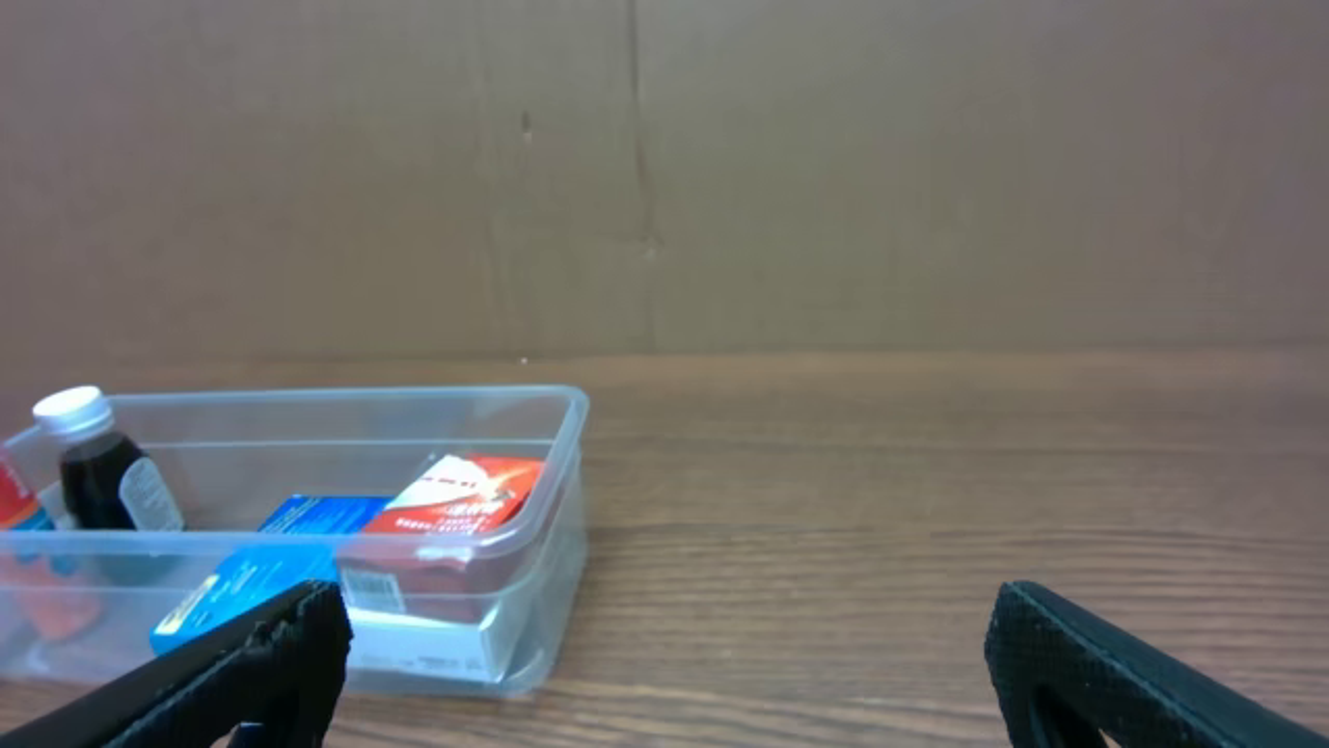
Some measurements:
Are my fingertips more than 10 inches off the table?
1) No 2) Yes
1
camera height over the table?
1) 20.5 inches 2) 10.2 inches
2
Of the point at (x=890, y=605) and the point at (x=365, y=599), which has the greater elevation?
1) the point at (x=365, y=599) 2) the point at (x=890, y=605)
1
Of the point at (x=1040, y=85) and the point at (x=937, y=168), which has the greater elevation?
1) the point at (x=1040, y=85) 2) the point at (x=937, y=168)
1
